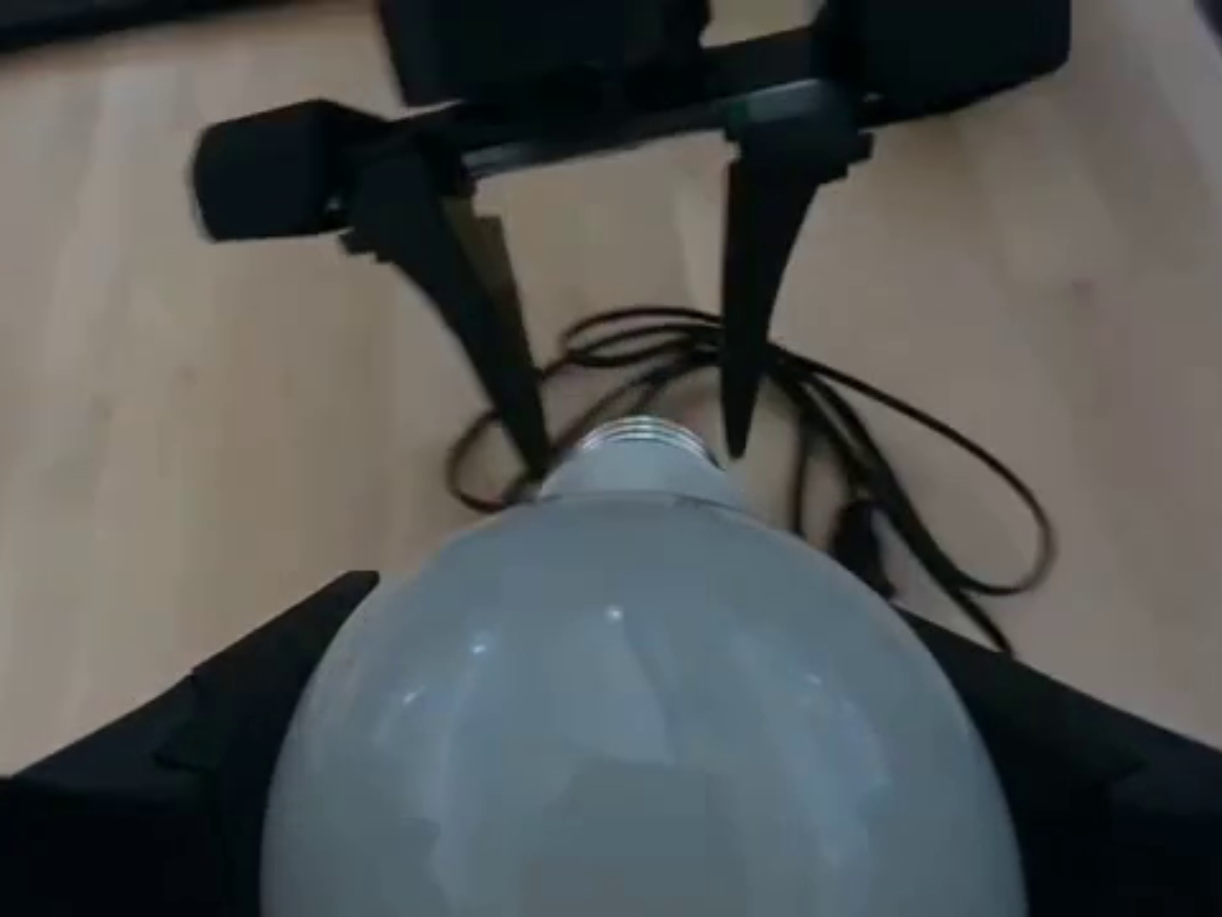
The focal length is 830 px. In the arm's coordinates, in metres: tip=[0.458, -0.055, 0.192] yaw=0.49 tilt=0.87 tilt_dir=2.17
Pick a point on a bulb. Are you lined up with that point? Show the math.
Bulb: at (426, 714)
Spot straight below the gripper: (583, 610)
Offset right in the image ~ -0.012 m
Offset up in the image ~ -0.021 m
Image right, in the arm's axes = (cos(yaw), sin(yaw)) = (cos(0.49), sin(0.49)) = (0.882, 0.471)
Image up, in the arm's axes = (-sin(yaw), cos(yaw)) = (-0.471, 0.882)
Move = offset right * image right + offset up * image up = -0.012 * (0.882, 0.471) + (-0.021) * (-0.471, 0.882) = (-0.001, -0.024) m
Target = tip + move = (0.458, -0.055) + (-0.001, -0.024) = (0.457, -0.079) m
Distance to move = sqrt((-0.001)**2 + (-0.024)**2) = 0.024 m
Lined up (within 0.02 m)? 0.024 >= 0.02, so no
